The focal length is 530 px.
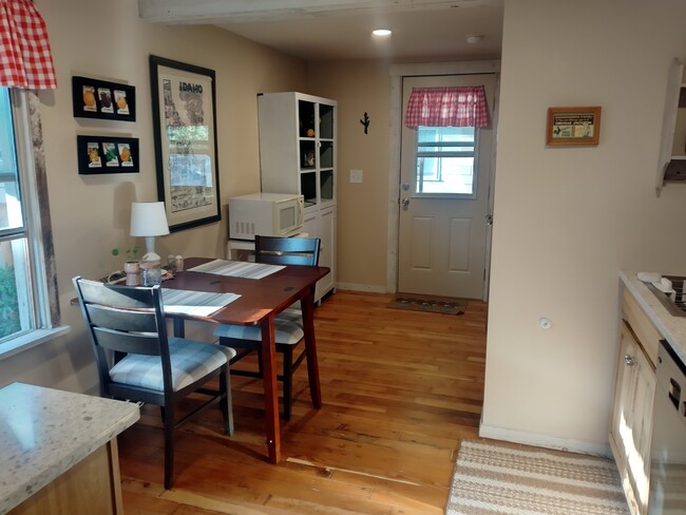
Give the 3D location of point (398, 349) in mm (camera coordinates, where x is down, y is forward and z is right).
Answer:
(671, 3859, 403)

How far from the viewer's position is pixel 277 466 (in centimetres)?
241

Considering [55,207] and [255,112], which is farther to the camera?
[255,112]

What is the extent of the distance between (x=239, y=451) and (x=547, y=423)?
1.49 m

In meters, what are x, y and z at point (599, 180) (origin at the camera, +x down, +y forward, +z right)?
(-0.33, 2.30, 1.11)

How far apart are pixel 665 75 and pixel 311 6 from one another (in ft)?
5.22

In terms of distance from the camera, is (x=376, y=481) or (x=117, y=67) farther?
(x=117, y=67)

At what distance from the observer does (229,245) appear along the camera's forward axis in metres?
3.85

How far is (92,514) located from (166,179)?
2.40 metres

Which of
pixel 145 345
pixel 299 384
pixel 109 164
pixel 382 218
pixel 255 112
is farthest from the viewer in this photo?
pixel 382 218

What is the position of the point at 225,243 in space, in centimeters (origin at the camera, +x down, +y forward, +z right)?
(-10, 385, -85)

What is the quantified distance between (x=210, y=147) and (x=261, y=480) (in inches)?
86.4

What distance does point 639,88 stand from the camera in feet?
7.22

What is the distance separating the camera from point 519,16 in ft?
7.40

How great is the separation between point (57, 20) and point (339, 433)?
2.35 m

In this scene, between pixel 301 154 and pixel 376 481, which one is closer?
pixel 376 481

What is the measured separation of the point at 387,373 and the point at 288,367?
896 millimetres

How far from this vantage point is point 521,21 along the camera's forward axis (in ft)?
7.41

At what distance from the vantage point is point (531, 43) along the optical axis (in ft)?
7.43

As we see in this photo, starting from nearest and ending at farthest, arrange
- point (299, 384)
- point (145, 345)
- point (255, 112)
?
point (145, 345), point (299, 384), point (255, 112)

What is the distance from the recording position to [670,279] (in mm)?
2223

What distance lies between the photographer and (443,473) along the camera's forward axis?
238 centimetres

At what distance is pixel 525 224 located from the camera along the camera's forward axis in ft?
7.96
